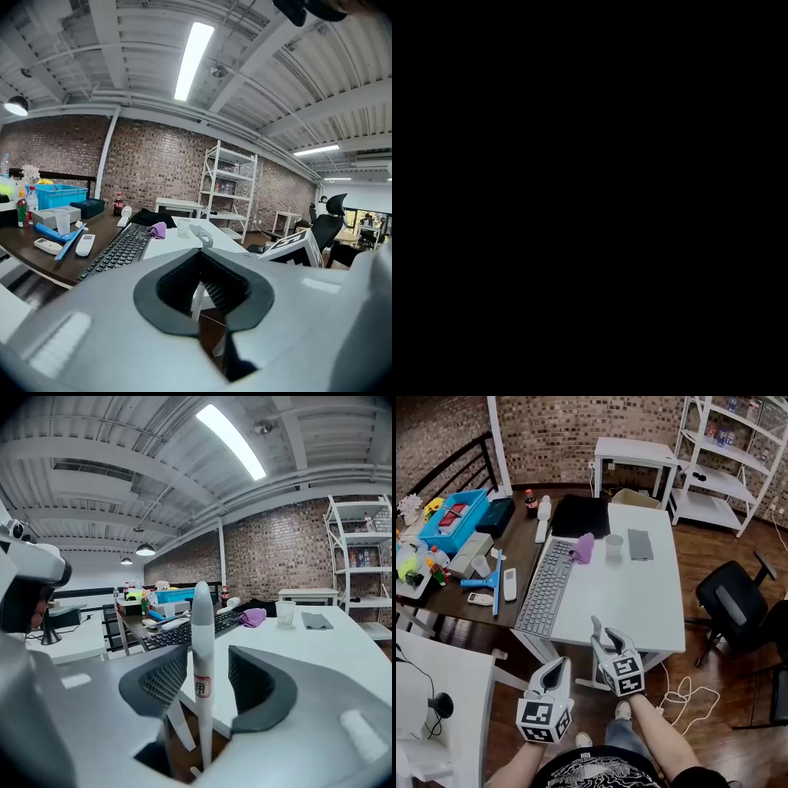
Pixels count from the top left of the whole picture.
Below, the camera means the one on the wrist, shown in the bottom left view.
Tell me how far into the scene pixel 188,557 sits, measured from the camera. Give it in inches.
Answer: ~139.3 in
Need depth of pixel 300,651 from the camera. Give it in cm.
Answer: ~19.1 cm
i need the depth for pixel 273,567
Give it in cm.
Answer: ~182.6 cm
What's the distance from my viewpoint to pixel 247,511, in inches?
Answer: ~79.4 in
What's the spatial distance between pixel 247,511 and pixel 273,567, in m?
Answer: ~1.357 m
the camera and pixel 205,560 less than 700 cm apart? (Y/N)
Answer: Y
